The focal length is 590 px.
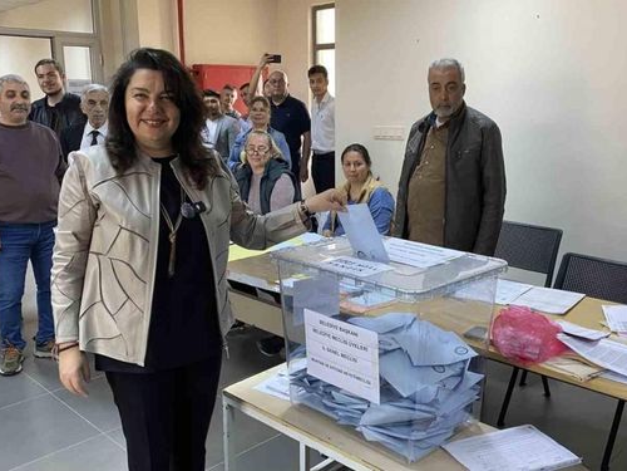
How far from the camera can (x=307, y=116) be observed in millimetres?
5195

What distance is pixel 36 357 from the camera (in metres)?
3.28

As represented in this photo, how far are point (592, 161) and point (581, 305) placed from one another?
1419 millimetres

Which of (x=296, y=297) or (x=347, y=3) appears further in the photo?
(x=347, y=3)

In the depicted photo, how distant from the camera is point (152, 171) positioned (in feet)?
4.35

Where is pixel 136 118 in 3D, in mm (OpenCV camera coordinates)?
(-390, -257, 1300)

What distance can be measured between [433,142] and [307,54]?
15.5 ft

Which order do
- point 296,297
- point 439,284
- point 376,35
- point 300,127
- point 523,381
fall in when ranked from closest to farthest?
point 439,284 < point 296,297 < point 523,381 < point 376,35 < point 300,127

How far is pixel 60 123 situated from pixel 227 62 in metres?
3.41

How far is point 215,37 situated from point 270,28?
0.79m

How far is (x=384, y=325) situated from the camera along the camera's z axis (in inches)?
48.0

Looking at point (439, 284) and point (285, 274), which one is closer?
point (439, 284)

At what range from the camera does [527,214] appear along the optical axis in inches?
136

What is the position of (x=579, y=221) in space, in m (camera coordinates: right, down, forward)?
(1.50, -0.08, 3.25)

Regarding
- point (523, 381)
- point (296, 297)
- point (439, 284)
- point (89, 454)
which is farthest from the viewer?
point (523, 381)

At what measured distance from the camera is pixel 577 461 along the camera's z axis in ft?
3.95

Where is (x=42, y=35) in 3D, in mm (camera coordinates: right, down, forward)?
(-2954, -2172, 6461)

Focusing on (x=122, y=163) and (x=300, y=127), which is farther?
(x=300, y=127)

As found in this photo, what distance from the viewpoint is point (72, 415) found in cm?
266

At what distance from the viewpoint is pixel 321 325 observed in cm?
125

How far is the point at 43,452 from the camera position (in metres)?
2.37

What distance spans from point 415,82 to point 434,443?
118 inches

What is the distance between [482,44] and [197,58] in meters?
4.07
